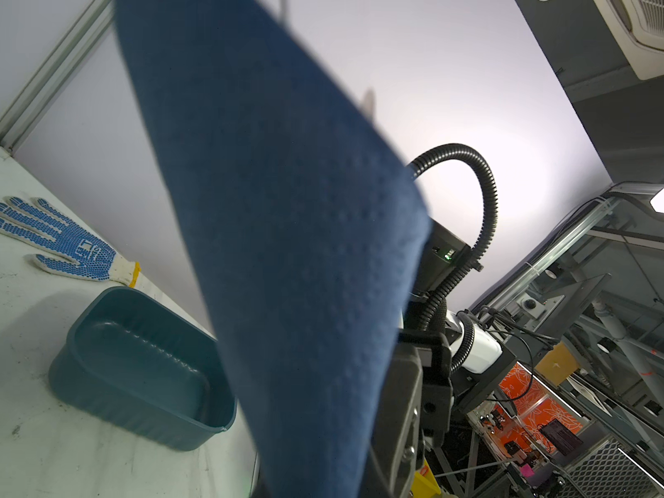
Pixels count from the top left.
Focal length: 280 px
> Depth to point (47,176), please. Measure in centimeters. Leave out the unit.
57.9
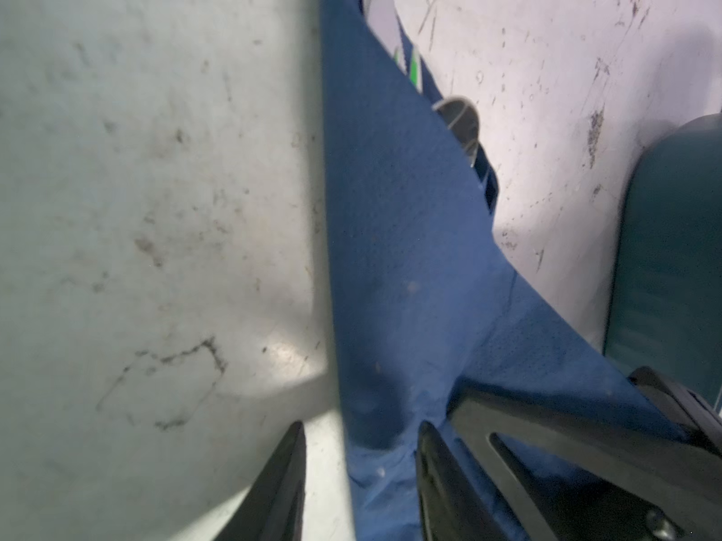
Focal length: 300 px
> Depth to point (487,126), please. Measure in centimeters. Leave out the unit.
11.4
